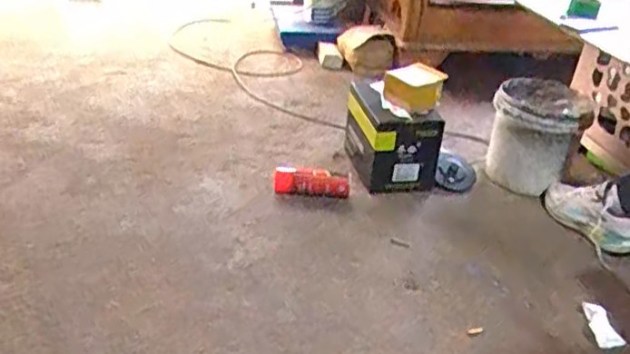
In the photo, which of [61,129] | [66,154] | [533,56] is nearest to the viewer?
[66,154]

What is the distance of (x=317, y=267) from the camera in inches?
57.10

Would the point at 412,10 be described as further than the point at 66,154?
Yes

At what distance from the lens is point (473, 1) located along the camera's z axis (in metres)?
2.40

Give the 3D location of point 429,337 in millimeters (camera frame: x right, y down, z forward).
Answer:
(228, 318, 1279)

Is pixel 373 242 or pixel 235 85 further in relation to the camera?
pixel 235 85

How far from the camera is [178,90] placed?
7.604 ft

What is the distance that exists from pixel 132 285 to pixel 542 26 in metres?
2.07

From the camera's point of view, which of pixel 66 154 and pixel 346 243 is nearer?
pixel 346 243

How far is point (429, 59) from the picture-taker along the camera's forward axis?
2582mm

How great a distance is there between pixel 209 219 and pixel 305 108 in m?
0.75

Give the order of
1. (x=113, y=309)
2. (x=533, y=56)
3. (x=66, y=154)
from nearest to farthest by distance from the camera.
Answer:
(x=113, y=309)
(x=66, y=154)
(x=533, y=56)

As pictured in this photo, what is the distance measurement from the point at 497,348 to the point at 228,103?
4.328 feet

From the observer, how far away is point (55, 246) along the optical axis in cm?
138.3

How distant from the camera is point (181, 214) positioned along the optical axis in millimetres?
1601

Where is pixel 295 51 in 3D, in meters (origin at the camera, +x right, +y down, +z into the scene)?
(-0.081, -0.522, 2.679)

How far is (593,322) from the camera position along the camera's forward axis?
1314 mm

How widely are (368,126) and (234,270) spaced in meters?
0.59

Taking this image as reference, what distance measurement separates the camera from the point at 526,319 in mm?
1351

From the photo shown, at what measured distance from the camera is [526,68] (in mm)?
2792

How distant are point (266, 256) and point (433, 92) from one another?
638 millimetres

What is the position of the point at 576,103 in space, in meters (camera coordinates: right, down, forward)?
(0.756, -0.214, 1.861)

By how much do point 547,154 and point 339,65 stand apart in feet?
3.64
